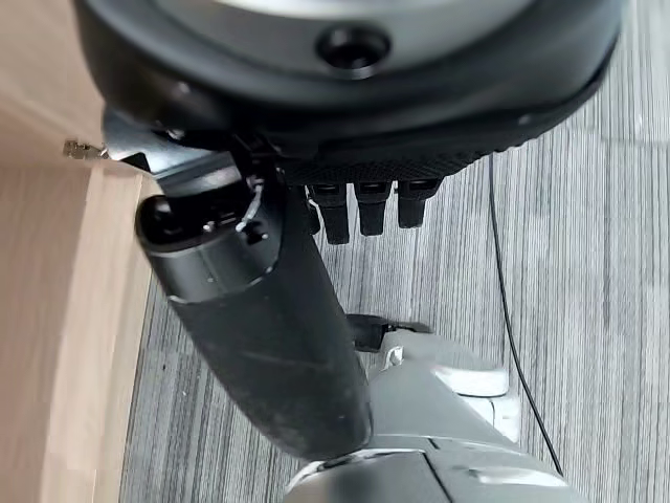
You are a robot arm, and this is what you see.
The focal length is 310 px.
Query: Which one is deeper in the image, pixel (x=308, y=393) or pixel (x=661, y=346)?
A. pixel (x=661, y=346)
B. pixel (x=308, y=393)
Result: A
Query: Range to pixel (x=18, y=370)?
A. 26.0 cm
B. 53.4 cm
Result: B
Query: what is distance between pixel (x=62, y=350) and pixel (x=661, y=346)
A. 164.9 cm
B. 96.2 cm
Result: B
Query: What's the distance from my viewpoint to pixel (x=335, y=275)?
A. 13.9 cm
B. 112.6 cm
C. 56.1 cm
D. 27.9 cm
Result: C
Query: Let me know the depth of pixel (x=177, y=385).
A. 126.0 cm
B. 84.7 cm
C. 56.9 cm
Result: C
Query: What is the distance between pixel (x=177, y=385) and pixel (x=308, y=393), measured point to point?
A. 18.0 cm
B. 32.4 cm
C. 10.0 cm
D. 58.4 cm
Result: D
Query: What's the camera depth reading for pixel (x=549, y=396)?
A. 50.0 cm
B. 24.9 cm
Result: A
